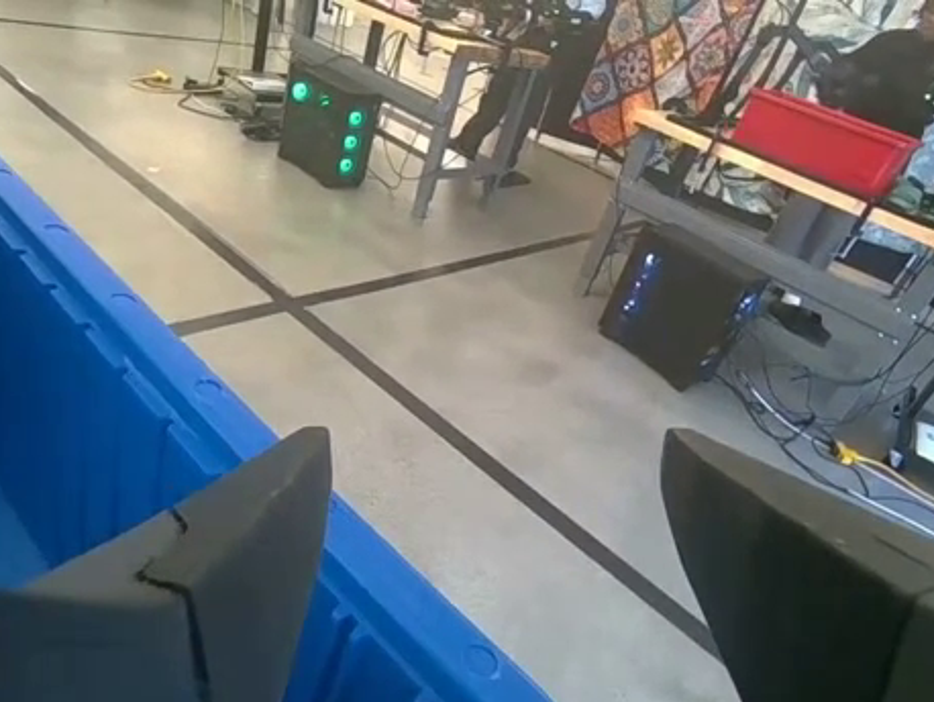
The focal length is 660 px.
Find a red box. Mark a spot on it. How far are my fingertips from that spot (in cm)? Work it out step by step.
Where the fingertips would meet: at (494, 477), depth ≈ 10.9 cm
Red box: at (845, 152), depth ≈ 221.6 cm
Forward = object depth − fingertip depth = 221.6 − 10.9 = 210.7 cm
Right of the fingertips ≈ 140.8 cm
Down from the fingertips ≈ -74.6 cm
Total distance = √(forward² + right² + down²) = √(210.7² + 140.8² + (-74.6)²) = 264.2 cm
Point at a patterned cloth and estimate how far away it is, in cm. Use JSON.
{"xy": [671, 37], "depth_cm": 459.1}
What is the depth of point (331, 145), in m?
3.220
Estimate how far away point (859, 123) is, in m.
2.168
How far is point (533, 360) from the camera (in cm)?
244.7
